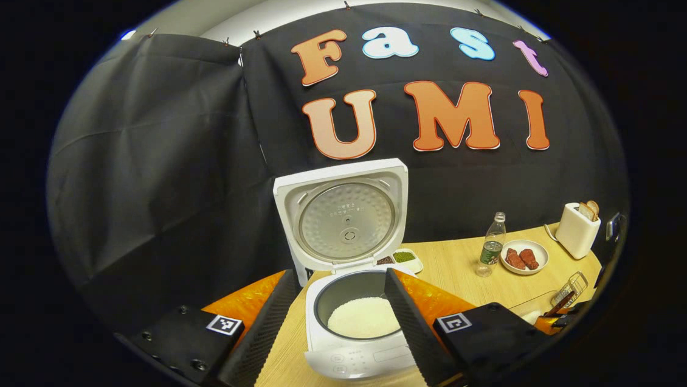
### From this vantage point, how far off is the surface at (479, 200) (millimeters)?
640 mm

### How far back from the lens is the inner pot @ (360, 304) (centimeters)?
39.4 cm

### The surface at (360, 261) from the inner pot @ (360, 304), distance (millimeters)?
127 mm

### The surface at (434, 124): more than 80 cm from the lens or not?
No

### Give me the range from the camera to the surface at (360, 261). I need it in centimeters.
41.4 cm

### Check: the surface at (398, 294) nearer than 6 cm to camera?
No

